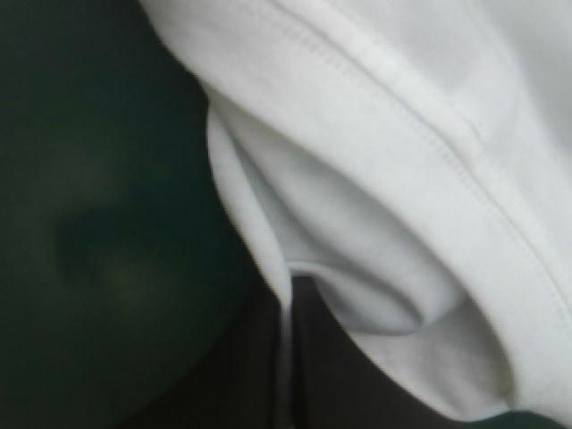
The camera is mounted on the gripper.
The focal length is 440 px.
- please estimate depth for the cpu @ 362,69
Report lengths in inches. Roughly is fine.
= not in view
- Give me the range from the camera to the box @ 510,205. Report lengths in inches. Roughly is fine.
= not in frame
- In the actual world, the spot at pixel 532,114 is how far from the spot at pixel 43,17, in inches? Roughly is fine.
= 4
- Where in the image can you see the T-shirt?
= 376,135
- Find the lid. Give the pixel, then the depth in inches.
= not in view
